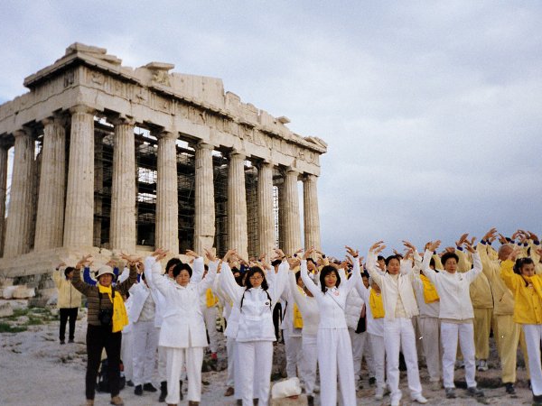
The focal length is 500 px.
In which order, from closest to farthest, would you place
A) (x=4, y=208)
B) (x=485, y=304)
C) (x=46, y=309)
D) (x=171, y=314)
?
1. (x=171, y=314)
2. (x=485, y=304)
3. (x=46, y=309)
4. (x=4, y=208)

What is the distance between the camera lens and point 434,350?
817 centimetres

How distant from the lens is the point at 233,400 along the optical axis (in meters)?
8.17

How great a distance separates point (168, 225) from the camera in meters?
26.0

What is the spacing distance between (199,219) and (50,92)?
978 centimetres

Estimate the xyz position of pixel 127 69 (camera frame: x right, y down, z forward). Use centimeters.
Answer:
(-720, -677, 2540)

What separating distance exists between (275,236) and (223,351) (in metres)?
21.4

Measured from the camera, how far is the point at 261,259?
8.62 m

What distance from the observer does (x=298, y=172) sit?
35101mm

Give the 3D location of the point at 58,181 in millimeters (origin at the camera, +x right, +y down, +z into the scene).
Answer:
(-10208, -1021, 24386)

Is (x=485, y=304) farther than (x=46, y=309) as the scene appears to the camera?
No

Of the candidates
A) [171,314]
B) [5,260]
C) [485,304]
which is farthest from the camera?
[5,260]

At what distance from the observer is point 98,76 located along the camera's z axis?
2416 centimetres

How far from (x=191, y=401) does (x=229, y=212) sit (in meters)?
23.7

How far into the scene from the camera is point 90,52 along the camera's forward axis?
23.7 metres

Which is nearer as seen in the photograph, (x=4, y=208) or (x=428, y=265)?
(x=428, y=265)

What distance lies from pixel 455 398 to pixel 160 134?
74.4 ft

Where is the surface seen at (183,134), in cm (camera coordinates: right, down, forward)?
(-484, -380, 2790)

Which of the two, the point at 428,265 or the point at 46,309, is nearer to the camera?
the point at 428,265

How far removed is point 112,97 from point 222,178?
502 inches

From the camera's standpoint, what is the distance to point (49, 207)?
23.9 metres

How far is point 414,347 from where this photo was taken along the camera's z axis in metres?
7.29

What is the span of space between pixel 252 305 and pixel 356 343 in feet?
9.56
